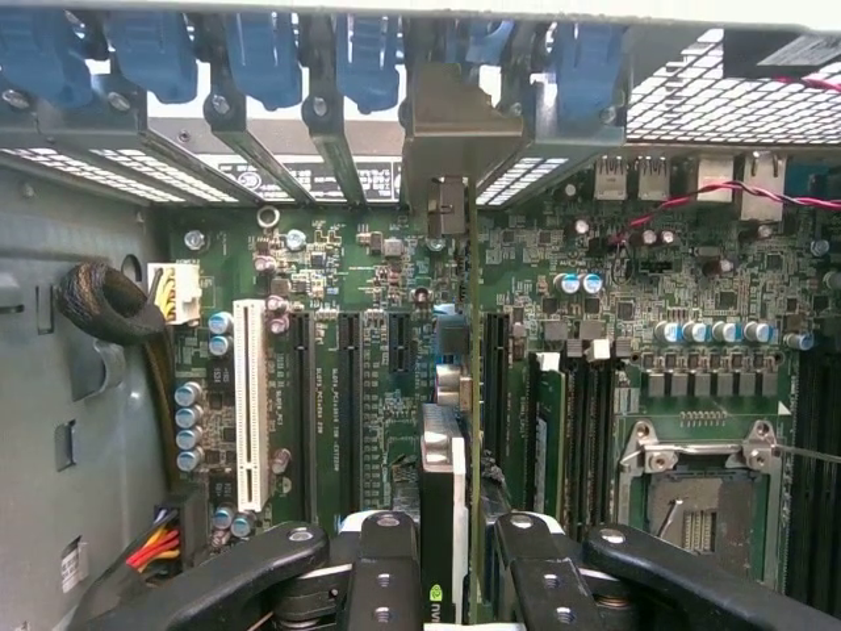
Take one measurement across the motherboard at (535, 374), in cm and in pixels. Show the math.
Actual span ≈ 27.4 cm
Opposite edges: (177, 350), (795, 393)
Apparent span = √((795 − 177)² + (393 − 350)²) = 619 px
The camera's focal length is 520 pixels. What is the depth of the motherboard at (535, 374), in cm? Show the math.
Depth = focal length × actual span / apparent span = 520 × 27.4 / 619 = 23.0 cm
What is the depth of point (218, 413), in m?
0.219
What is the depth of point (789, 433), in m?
0.234
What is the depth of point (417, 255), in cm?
21.9
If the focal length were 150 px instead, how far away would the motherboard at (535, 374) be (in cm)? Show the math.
Depth = focal length × actual span / apparent span = 150 × 27.4 / 619 = 6.6 cm
